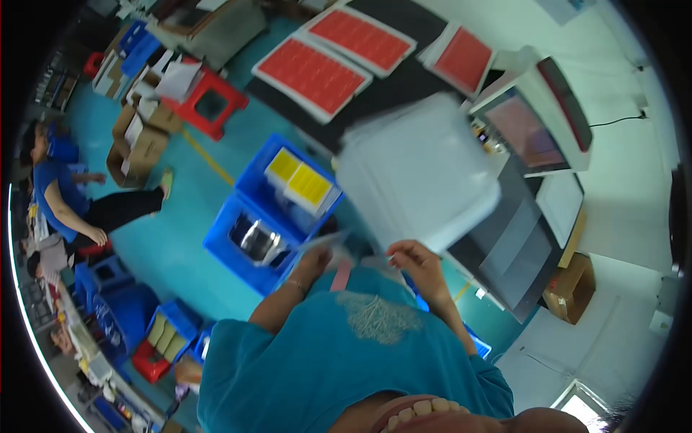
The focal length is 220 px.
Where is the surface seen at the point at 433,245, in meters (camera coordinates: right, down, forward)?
(0.198, 0.057, 0.482)

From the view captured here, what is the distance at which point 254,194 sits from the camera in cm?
119.3

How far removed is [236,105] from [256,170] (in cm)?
54.5

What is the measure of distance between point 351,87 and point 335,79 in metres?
0.049

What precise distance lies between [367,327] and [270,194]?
3.873ft

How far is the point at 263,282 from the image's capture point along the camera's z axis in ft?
3.963

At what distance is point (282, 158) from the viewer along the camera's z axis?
3.780 ft

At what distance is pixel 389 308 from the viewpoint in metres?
0.326

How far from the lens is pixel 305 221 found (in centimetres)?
126.4

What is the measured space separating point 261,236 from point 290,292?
2.876 ft

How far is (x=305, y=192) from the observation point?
111.0cm

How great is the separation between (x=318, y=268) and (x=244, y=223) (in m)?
0.862

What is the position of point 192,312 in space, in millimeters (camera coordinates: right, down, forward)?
(-1230, 736, 1336)

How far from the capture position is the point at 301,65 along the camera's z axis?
484 mm

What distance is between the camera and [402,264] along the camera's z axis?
0.370 m

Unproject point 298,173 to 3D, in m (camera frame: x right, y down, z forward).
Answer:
(-0.249, -0.238, 1.109)

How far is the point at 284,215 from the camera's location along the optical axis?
4.340ft
